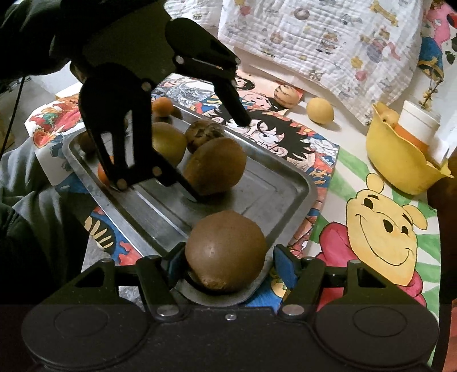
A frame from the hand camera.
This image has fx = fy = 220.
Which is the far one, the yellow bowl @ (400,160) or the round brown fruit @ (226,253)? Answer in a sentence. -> Of the yellow bowl @ (400,160) and the round brown fruit @ (226,253), the camera is farther from the yellow bowl.
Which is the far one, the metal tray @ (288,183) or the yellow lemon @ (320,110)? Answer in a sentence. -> Of the metal tray @ (288,183) and the yellow lemon @ (320,110), the camera is farther from the yellow lemon.
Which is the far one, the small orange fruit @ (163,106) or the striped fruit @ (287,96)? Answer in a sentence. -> Of the small orange fruit @ (163,106) and the striped fruit @ (287,96), the camera is farther from the striped fruit.
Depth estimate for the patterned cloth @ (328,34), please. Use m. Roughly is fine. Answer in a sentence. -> The patterned cloth @ (328,34) appears at a camera distance of 0.33 m.
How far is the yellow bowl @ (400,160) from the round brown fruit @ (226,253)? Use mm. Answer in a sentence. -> The Euclidean distance from the yellow bowl @ (400,160) to the round brown fruit @ (226,253) measures 334 mm.
